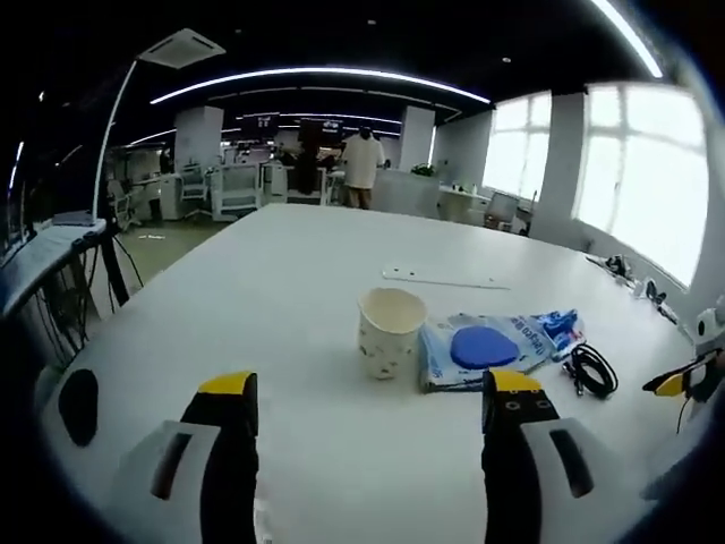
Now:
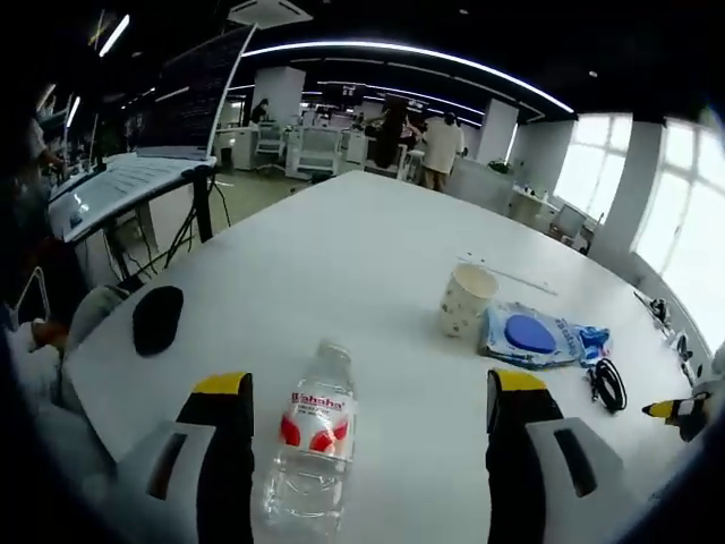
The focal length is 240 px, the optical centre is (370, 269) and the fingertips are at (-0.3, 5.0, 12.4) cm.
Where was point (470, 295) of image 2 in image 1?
[388, 334]
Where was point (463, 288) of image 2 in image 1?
[377, 328]
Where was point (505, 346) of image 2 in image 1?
[455, 372]
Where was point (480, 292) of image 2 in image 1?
[401, 327]
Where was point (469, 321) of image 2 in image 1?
[398, 360]
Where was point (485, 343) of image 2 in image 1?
[427, 378]
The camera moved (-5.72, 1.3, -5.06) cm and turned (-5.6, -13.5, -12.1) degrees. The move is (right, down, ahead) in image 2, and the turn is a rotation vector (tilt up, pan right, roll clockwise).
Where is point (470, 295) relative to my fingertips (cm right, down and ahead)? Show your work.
Same point in image 1: (388, 334)
Lens distortion: too large to triangulate
Estimated depth ≈ 24.1 cm
Right of the camera ≈ 10.8 cm
Down from the camera ≈ 2.8 cm
From the fingertips = (right, down, depth) − fingertips = (10.8, 2.8, 24.1) − (-0.3, 5.0, 12.4) = (11.1, -2.2, 11.7) cm
Between the fingers? no
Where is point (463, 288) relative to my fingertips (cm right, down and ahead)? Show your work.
Same point in image 1: (377, 328)
Lens distortion: too large to triangulate
Estimated depth ≈ 24.5 cm
Right of the camera ≈ 10.1 cm
Down from the camera ≈ 2.0 cm
From the fingertips = (right, down, depth) − fingertips = (10.1, 2.0, 24.5) − (-0.3, 5.0, 12.4) = (10.4, -3.0, 12.1) cm
Between the fingers? no
